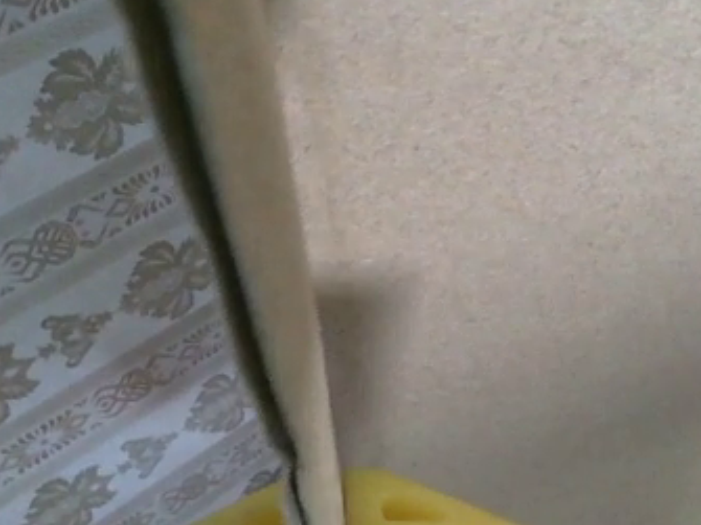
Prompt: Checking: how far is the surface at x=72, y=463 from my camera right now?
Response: approx. 0.574 metres

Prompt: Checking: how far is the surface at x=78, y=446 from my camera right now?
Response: approx. 0.569 metres

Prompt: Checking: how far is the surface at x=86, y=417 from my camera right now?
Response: approx. 0.558 metres

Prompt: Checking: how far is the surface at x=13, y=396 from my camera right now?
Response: approx. 0.512 metres

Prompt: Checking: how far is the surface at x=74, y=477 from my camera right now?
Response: approx. 0.583 metres

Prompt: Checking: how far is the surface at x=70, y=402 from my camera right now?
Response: approx. 0.542 metres

